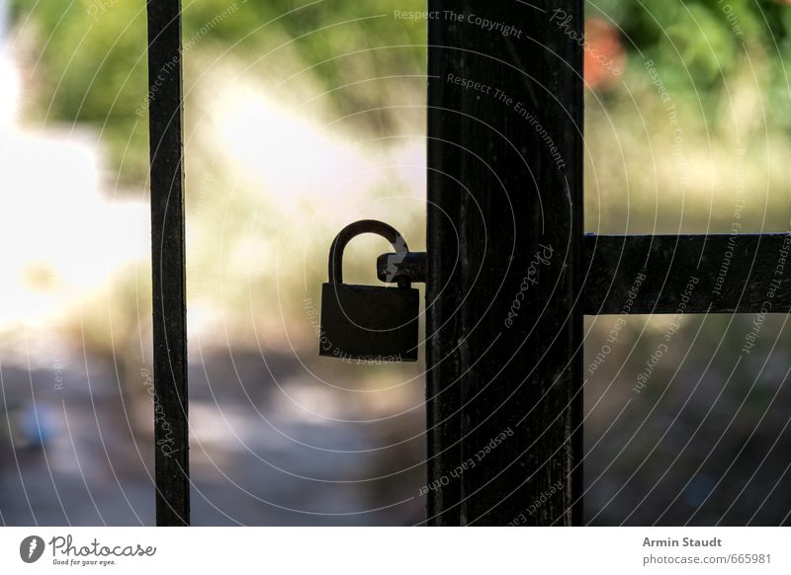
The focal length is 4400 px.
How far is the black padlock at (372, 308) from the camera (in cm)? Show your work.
Edge pixels: (372, 220), (372, 360)
True size ≈ 5.9 cm
Size in the image = 360 − 220 = 140 px
Depth = focal length × true size / size in the image = 4400 × 5.9 / 140 = 185.4 cm
